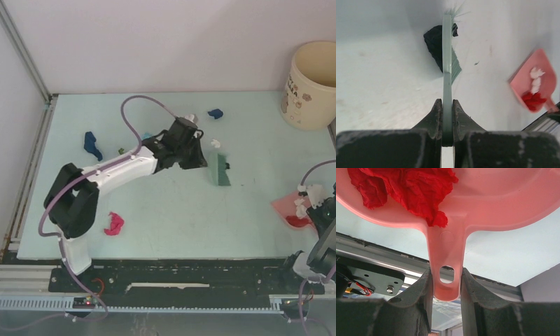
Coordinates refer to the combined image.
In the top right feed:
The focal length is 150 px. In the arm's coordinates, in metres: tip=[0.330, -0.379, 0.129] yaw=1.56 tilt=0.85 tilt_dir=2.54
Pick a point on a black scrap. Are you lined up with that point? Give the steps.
Black scrap: at (434, 45)
Going straight down, the gripper lands at: (412, 83)
Error right in the image ~ 0.036 m
Error up in the image ~ 0.060 m
Image right, in the arm's axes = (cos(yaw), sin(yaw)) = (cos(1.56), sin(1.56)) = (0.011, 1.000)
Image up, in the arm's axes = (-sin(yaw), cos(yaw)) = (-1.000, 0.011)
Move = error right * image right + error up * image up = 0.036 * (0.011, 1.000) + 0.060 * (-1.000, 0.011) = (-0.060, 0.037) m
Target = tip + move = (0.330, -0.379) + (-0.060, 0.037) = (0.270, -0.342) m
Distance to move = sqrt((-0.060)**2 + 0.037**2) = 0.070 m
Lined up (within 0.02 m)? 0.070 >= 0.02, so no
